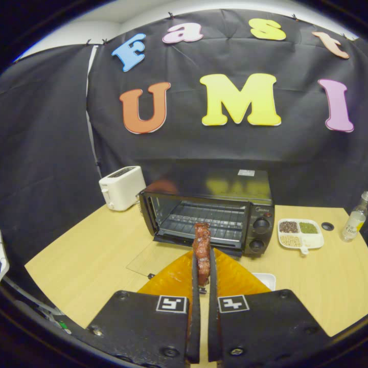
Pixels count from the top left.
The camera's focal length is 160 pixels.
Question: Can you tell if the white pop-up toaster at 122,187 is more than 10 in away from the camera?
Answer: Yes.

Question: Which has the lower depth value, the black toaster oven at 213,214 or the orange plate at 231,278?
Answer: orange plate

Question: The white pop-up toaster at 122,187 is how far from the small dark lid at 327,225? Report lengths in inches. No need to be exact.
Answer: 33

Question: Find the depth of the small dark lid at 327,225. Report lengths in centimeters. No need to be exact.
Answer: 40

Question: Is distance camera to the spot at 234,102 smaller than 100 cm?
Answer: Yes.

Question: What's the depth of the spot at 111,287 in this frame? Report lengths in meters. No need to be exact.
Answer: 0.31

